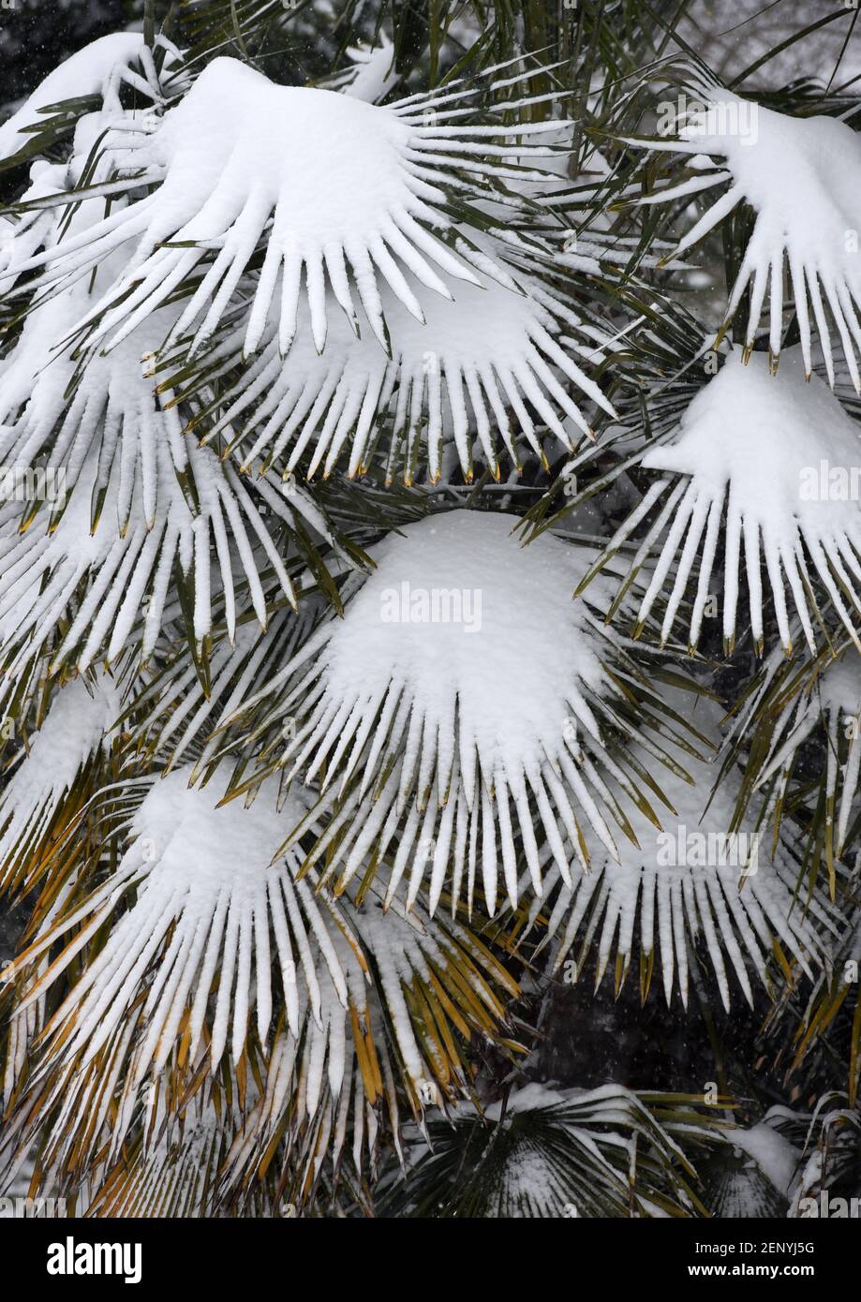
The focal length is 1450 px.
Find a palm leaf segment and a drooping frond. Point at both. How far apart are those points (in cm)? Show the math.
Palm leaf segment: pixel (305, 219), depth: about 188.2 cm
Drooping frond: pixel (459, 714), depth: about 210.7 cm
Gap in the image plane: about 68.5 cm
Depth gap = 210.7 - 188.2 = 22.5 cm
Straight-line distance = sqrt(gap in the image plane^2 + depth gap^2) = sqrt(68.5^2 + 22.5^2) = 72.1 cm
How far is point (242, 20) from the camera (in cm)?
272.3
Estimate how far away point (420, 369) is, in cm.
202.3
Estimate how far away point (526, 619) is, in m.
2.175
